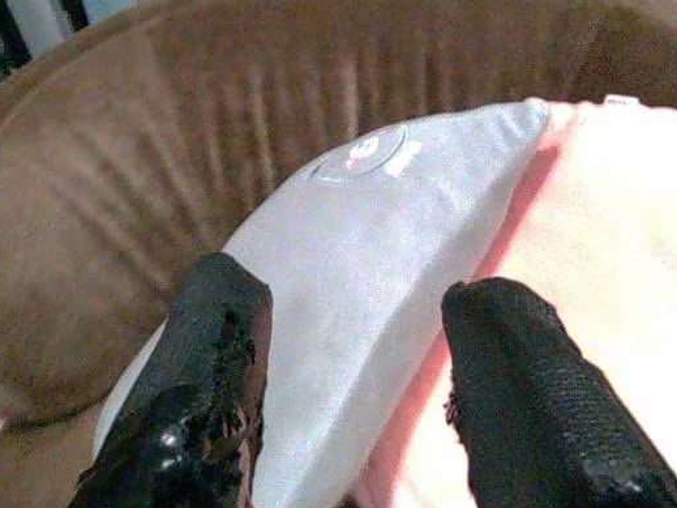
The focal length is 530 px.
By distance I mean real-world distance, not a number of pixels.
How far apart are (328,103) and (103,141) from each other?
239 mm

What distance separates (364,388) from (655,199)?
0.706 feet

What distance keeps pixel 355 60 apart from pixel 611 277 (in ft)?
1.133

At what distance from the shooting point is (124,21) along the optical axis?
0.580m

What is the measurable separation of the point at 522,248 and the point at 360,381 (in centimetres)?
15.0

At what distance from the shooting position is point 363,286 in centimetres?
33.1

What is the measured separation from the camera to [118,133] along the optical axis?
0.551 meters

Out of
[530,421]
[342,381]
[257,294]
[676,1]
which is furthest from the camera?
[676,1]

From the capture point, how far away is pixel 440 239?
34.4 cm

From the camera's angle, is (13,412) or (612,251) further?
(13,412)

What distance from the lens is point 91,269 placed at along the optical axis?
0.550m

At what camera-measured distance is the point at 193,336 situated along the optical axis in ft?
0.230

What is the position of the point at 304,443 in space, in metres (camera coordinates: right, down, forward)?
(-0.020, 0.109, 0.307)

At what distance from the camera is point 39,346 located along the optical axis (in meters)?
0.521

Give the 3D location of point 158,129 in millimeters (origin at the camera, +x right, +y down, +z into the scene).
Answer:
(-195, -134, 567)

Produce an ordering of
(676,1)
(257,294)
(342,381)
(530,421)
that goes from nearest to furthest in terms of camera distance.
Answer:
(530,421), (257,294), (342,381), (676,1)

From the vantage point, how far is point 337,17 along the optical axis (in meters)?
0.558

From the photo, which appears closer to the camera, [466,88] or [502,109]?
[502,109]

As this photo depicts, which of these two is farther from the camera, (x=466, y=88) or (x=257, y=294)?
(x=466, y=88)

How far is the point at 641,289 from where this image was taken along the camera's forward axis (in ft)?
1.082

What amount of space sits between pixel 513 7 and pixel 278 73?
0.244 metres

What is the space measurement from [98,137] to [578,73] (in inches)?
18.69

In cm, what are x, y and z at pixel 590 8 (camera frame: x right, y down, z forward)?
(23.3, -22.7, 49.8)
